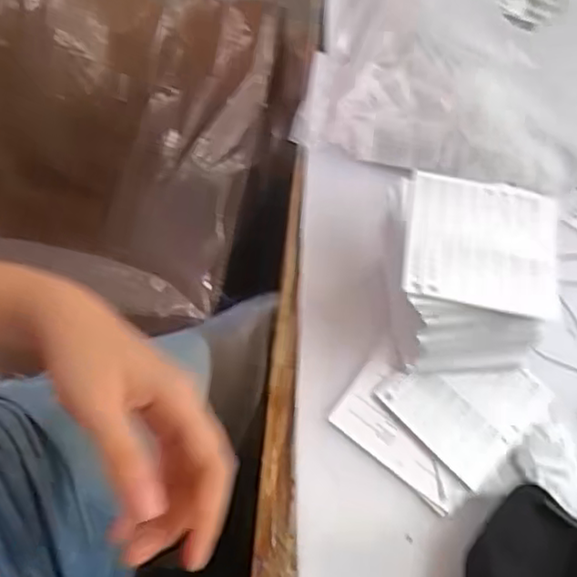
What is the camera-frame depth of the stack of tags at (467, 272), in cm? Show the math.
Opposite edges: (477, 181), (477, 370)
Real size across the line of sight ≈ 13.7 cm
Apparent size = 370 − 181 = 189 px
Focal length ≈ 660 px
Distance from the camera = focal length × real size ÷ apparent size = 660 × 13.7 ÷ 189 = 47.8 cm
